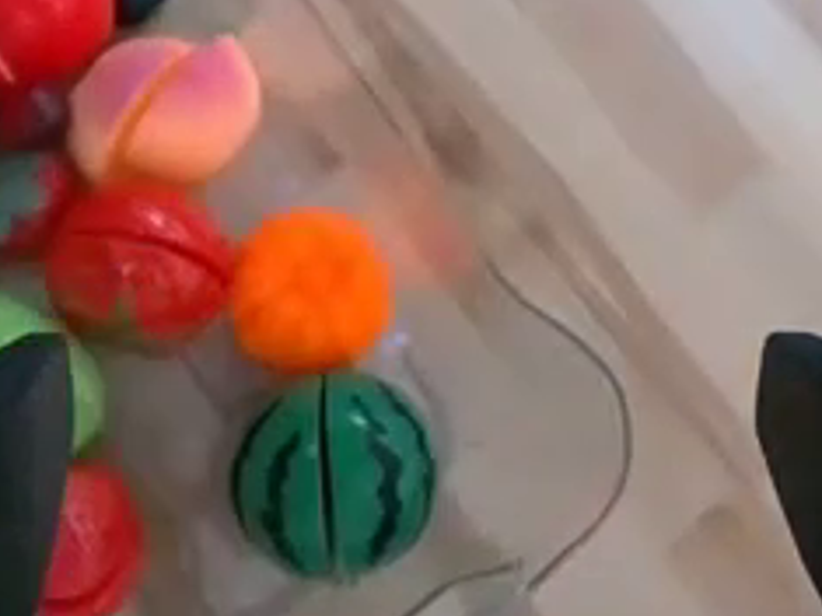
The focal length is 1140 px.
I'd like to know the width of the striped watermelon.
(1) 2.7 centimeters
(2) 12.1 centimeters
(3) 5.7 centimeters
(4) 1.3 centimeters
3

Report the depth value at the striped watermelon.
(1) 20.9 centimeters
(2) 13.9 centimeters
(3) 31.5 centimeters
(4) 9.2 centimeters
3

